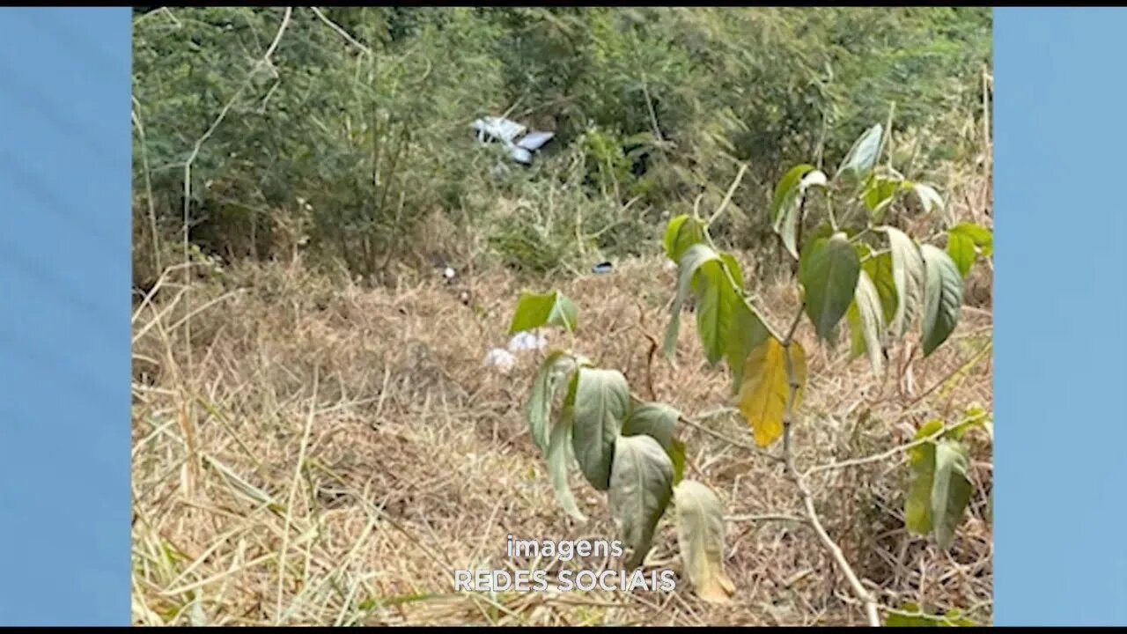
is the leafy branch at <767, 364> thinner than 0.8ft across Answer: no
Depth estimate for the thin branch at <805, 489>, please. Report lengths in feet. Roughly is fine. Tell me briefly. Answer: Roughly 5ft.
